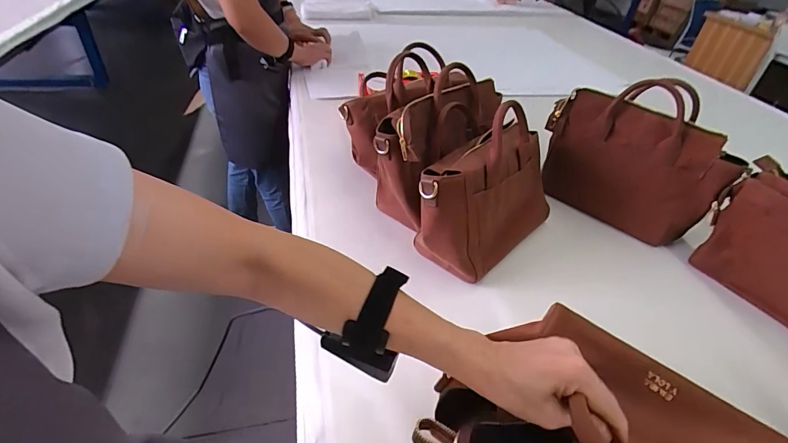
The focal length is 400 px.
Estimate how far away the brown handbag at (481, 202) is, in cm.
62.2
